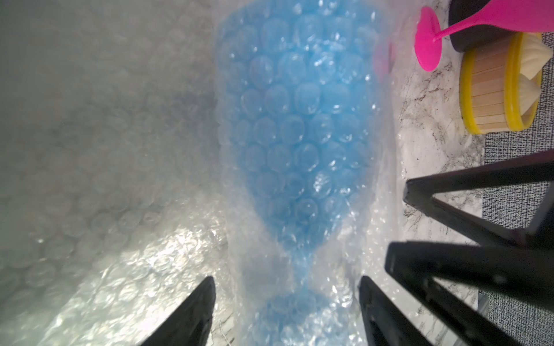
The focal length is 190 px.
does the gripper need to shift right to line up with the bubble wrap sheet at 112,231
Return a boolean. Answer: False
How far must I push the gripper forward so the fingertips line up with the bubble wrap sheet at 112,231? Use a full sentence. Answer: For the fingertips to be even with the bubble wrap sheet at 112,231, the arm must advance 2.1 centimeters.
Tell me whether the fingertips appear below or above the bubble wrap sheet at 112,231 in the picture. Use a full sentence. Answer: The fingertips appear below the bubble wrap sheet at 112,231 in the picture.
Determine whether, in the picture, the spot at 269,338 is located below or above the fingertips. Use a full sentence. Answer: In the picture, the spot at 269,338 is below the fingertips.
